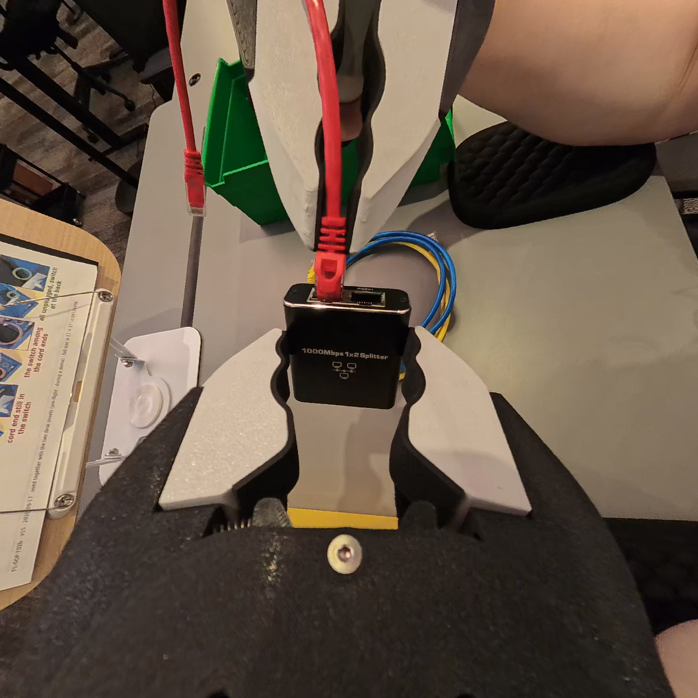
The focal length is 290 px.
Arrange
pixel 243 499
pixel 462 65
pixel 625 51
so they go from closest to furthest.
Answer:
pixel 243 499 < pixel 462 65 < pixel 625 51

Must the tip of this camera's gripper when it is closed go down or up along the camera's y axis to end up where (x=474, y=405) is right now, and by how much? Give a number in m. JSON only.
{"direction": "down", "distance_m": 0.025}

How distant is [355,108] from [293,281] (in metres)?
0.261

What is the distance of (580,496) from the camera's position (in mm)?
63

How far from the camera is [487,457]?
0.231ft

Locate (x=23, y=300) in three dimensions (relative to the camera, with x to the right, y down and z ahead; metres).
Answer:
(-0.291, -0.043, 0.262)

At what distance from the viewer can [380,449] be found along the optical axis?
30.9 centimetres

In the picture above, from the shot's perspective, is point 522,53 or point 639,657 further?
point 522,53

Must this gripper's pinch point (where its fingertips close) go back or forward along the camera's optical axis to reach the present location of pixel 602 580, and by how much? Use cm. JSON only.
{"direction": "back", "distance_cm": 9.4}

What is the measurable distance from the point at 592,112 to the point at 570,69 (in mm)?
45

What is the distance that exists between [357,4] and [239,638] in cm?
18.9

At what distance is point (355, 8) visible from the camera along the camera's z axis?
11.4 cm

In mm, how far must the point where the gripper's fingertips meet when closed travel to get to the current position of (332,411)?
210

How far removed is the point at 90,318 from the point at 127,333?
9.08 inches

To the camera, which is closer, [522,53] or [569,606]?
[569,606]

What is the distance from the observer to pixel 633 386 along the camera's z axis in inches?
9.94

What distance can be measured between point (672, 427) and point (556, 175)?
25.4cm

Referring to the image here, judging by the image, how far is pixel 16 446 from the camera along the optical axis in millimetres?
242

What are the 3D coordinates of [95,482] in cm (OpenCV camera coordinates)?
(-37.3, 19.6, 43.1)

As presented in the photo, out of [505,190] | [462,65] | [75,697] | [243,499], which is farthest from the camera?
[505,190]

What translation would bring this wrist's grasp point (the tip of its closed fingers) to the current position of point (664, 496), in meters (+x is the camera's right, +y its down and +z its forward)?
(0.249, 0.124, 0.085)

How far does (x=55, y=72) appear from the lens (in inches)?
104.66

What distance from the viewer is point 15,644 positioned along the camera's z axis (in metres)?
1.348

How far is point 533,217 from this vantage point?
0.308 m

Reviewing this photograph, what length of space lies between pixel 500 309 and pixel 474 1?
9.67 inches

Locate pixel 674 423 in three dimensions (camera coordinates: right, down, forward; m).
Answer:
(0.264, 0.060, 0.238)
